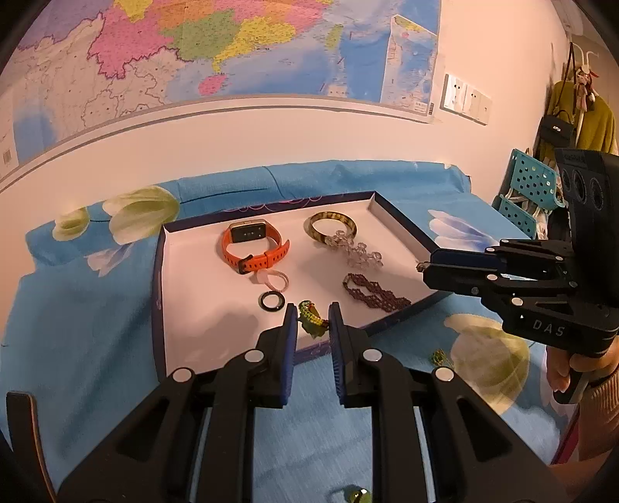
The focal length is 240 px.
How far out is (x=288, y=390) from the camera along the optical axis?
0.07 metres

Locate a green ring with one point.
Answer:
[311, 315]

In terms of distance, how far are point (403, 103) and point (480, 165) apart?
43.5cm

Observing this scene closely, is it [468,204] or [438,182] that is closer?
[468,204]

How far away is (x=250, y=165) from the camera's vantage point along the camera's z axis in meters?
0.34

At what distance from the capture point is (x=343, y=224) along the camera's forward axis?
0.31 meters

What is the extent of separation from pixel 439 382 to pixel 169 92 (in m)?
0.37

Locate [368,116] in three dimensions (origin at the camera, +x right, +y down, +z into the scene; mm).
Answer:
(100, -232, 359)

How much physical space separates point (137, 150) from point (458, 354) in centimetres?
45.1

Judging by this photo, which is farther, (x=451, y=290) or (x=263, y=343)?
(x=451, y=290)

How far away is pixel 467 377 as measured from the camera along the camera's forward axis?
6.31 inches

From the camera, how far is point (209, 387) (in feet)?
0.22

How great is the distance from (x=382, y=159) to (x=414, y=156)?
9.6cm

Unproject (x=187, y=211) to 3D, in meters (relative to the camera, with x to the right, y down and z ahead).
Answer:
(-0.178, -0.055, 0.306)

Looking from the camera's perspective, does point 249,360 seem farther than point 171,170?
No

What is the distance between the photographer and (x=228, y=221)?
0.888 ft

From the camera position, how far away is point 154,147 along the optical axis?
0.827 ft

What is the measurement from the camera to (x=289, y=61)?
0.25 m
